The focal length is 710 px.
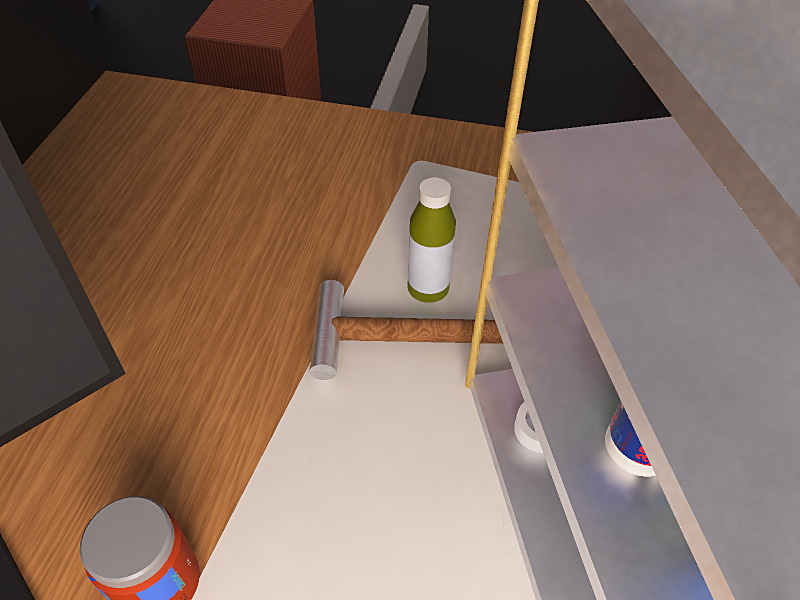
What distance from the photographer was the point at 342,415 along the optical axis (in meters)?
0.681

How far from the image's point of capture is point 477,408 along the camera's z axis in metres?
0.684

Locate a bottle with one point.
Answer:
(431, 242)

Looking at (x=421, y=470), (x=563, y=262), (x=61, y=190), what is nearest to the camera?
(x=563, y=262)

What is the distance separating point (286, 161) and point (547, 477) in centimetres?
53.2

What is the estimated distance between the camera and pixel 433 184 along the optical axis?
0.682 meters

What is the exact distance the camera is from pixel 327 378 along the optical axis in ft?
2.313

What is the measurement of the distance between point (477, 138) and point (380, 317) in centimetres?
35.7

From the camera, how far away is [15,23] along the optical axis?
85.9cm

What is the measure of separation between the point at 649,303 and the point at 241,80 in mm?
1645

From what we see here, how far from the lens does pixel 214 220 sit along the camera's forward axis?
2.800 feet

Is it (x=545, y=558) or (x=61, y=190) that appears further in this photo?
(x=61, y=190)

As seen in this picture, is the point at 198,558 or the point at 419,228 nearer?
the point at 198,558

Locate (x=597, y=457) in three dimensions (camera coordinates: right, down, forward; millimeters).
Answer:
(134, 107, 480)

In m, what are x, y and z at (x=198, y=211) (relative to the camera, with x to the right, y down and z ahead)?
(-0.245, -0.108, 0.863)

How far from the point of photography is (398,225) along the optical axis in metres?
0.851

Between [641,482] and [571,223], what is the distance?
0.182 meters

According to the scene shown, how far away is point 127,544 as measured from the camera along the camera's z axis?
1.639 feet
